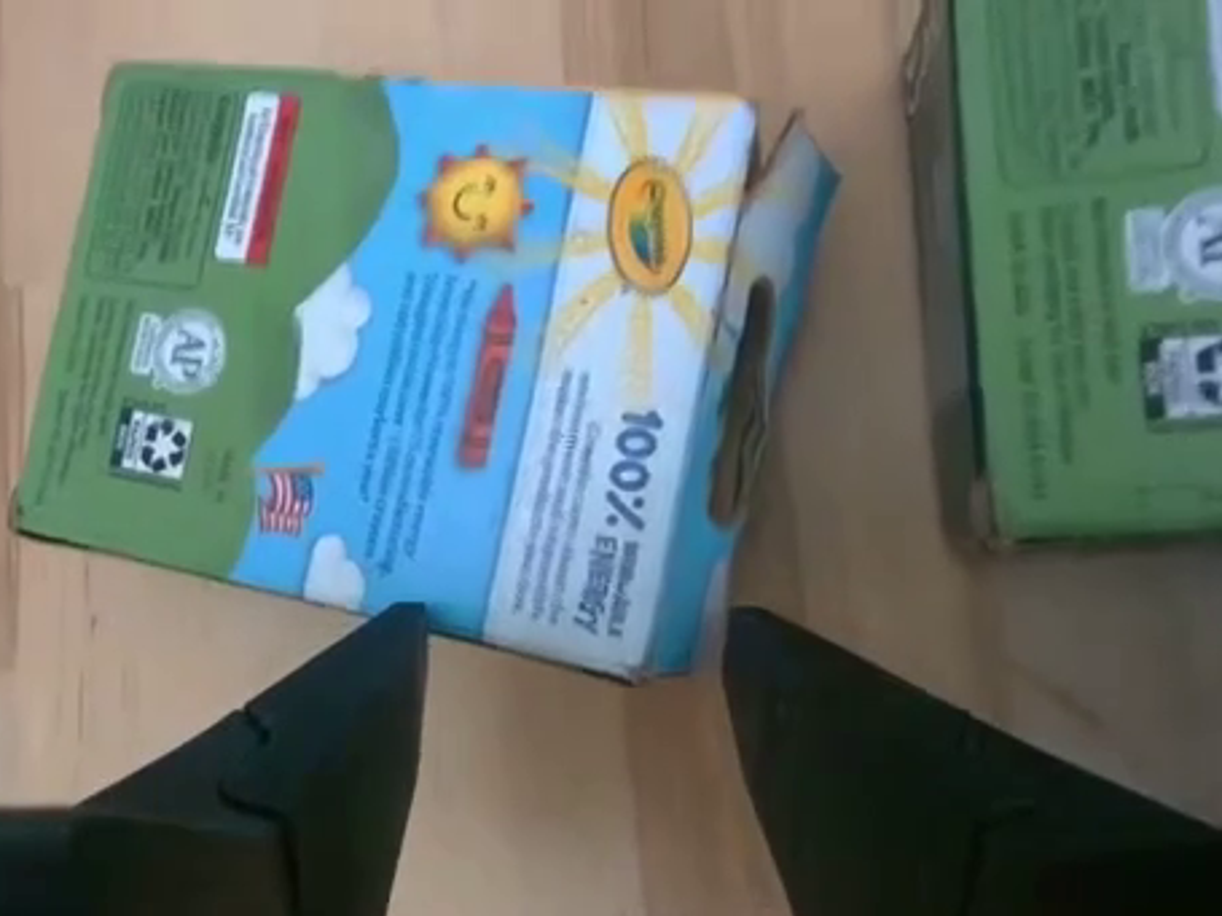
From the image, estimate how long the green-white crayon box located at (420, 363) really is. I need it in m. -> I make the green-white crayon box located at (420, 363) about 0.100 metres.
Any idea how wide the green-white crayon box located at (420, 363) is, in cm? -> I'd say 6.8 centimetres.
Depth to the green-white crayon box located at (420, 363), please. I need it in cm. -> Approximately 10.9 centimetres.
